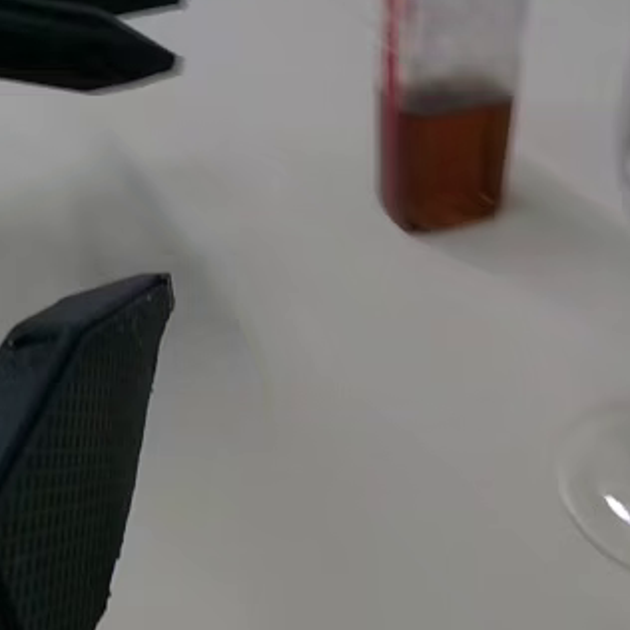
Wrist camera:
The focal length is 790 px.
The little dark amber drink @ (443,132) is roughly 6cm across.
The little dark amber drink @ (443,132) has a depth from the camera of 35cm.
